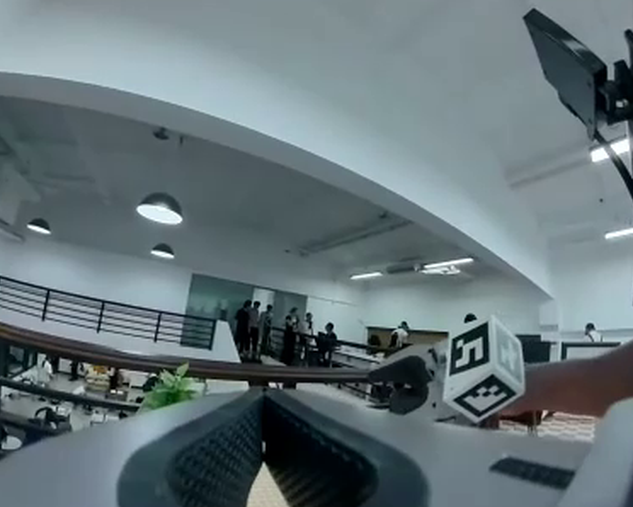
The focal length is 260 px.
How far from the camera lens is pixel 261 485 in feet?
1.75

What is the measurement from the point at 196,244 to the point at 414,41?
5536 mm

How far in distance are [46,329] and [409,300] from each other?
29.890 feet

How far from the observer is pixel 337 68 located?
5.930ft

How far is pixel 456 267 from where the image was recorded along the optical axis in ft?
19.17

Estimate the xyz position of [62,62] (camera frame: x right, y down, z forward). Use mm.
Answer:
(-1203, -1014, 706)

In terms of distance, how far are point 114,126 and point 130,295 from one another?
3958mm

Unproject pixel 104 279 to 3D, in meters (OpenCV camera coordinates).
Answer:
(-4.859, 0.608, 4.631)

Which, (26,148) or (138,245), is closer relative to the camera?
(26,148)

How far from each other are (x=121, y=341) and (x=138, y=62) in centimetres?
640.6

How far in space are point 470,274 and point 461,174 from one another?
4.05m

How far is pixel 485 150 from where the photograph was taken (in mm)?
3207

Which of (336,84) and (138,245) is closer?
(336,84)

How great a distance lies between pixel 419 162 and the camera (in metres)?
2.11

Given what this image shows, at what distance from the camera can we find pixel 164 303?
535.3 cm

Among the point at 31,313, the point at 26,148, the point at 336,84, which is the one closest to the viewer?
the point at 336,84

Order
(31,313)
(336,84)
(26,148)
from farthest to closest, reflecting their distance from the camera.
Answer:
(31,313), (26,148), (336,84)

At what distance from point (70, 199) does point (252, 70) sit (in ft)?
19.41

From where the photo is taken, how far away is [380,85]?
2071 mm

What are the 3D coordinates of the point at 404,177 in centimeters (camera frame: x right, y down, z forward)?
(66.3, -55.9, 190.1)

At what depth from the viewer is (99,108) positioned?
3.041 feet

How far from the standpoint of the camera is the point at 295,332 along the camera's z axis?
19.195 ft
